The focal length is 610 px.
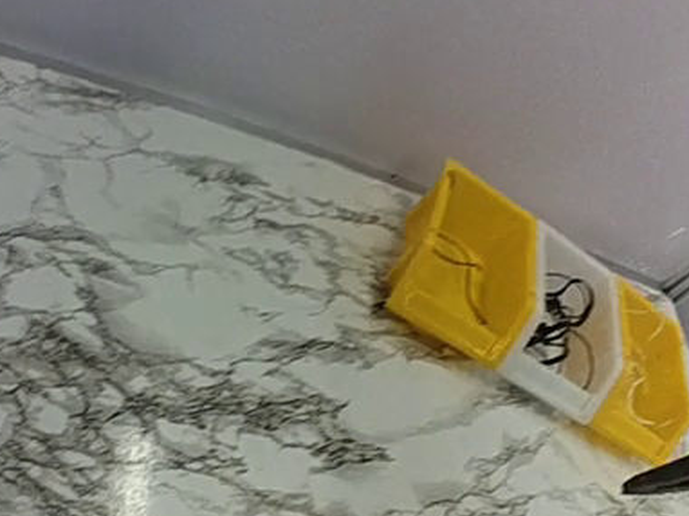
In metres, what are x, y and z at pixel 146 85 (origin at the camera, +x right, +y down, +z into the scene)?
(-0.199, -0.174, 0.577)

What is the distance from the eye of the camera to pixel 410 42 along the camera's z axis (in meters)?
0.571

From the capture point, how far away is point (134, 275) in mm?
446

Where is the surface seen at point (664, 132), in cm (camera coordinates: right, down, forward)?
(39.2, -15.2, 66.5)

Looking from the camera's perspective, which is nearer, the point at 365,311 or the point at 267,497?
the point at 267,497

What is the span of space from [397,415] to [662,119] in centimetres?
47.7

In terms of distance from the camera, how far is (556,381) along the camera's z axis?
541mm

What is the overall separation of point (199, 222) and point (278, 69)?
18.7 cm

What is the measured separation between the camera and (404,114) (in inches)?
25.17

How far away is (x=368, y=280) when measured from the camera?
0.566 m

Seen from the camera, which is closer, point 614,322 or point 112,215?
point 112,215

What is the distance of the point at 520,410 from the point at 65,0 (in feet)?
1.935

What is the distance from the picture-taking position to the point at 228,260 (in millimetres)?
499

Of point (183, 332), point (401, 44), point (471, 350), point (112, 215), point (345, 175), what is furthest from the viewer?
point (345, 175)

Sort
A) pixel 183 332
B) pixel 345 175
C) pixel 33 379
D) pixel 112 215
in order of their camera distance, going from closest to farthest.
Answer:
pixel 33 379, pixel 183 332, pixel 112 215, pixel 345 175

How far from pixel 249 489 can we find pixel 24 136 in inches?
13.59

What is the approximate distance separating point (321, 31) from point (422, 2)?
101mm

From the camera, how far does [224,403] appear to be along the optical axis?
422 millimetres

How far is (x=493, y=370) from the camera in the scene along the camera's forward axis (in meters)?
0.574

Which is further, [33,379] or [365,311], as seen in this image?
[365,311]

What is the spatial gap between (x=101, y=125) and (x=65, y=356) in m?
0.236

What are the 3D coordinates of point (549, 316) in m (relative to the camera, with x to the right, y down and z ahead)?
(0.221, 0.063, 0.631)

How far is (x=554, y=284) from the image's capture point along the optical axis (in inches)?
25.93
